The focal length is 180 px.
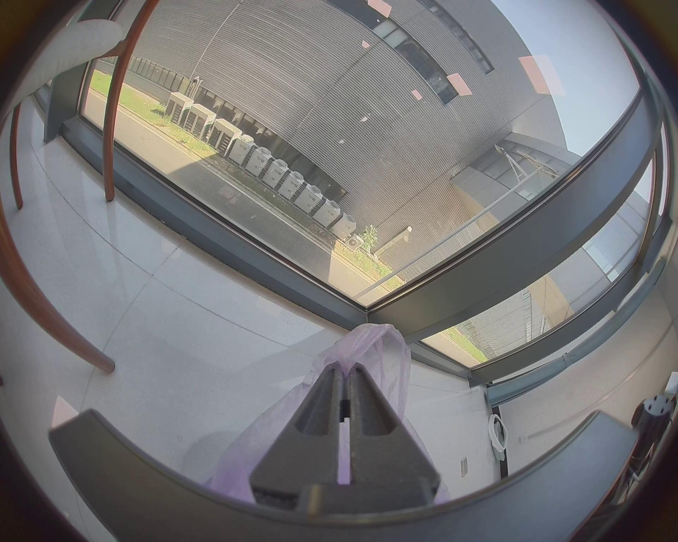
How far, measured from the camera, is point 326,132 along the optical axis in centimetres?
33.8

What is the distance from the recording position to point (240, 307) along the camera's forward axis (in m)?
0.414

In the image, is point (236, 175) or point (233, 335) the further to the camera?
point (236, 175)

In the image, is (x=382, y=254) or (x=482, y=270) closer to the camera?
(x=482, y=270)

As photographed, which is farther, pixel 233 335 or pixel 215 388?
pixel 233 335

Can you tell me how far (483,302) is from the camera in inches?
14.80

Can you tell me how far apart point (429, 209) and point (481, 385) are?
2.223 m

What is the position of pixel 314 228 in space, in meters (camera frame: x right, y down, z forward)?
(-0.069, -0.116, 0.494)

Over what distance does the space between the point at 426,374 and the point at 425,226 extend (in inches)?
31.77

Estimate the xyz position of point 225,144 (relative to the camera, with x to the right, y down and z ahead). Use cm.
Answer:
(-31.7, -35.3, 40.0)

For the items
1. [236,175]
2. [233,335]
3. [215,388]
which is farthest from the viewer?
[236,175]

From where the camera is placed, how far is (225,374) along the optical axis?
0.308 m

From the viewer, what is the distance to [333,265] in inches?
22.41

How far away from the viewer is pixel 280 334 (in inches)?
17.83

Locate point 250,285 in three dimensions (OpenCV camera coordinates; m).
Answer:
(-0.238, 0.041, 0.466)

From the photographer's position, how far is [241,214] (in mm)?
463

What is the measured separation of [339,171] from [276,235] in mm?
247

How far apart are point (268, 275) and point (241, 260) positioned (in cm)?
8.2

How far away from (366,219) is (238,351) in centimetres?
44.6

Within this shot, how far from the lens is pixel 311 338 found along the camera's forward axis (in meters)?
0.512

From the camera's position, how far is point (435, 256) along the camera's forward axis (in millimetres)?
520

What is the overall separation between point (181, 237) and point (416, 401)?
104.0 cm

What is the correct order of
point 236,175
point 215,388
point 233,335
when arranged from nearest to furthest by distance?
point 215,388 → point 233,335 → point 236,175
